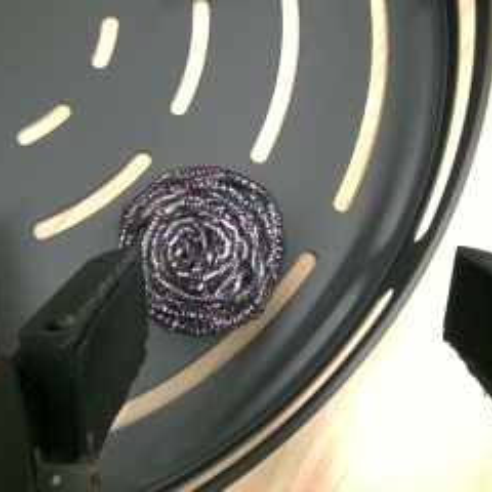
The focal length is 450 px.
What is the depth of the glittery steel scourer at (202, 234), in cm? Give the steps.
True size ≈ 5.5 cm
Edge pixels: (176, 171), (240, 324)
Size in the image = √((240 − 176)² + (324 − 171)²) = 166 px
Distance = focal length × true size ÷ size in the image = 450 × 5.5 ÷ 166 = 14.9 cm
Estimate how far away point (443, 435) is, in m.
0.175
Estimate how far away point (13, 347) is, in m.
0.173
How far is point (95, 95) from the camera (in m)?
0.191
